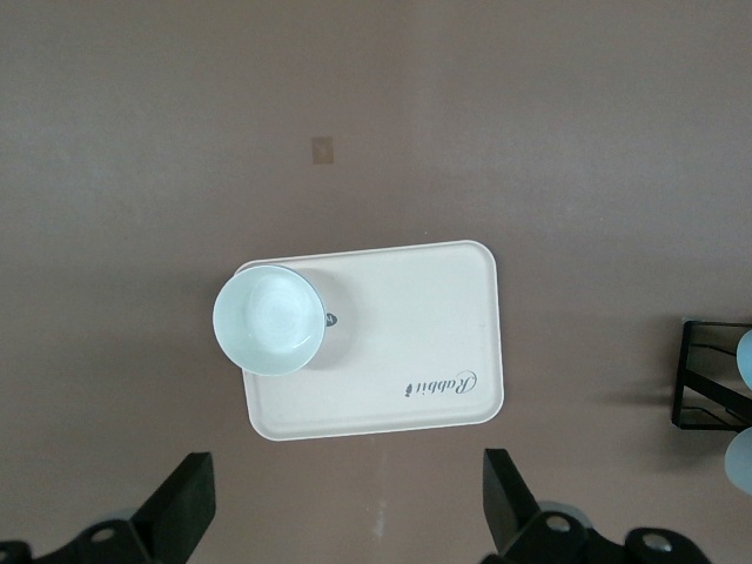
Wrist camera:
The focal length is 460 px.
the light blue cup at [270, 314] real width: 11.9cm
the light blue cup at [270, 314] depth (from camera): 52.1cm
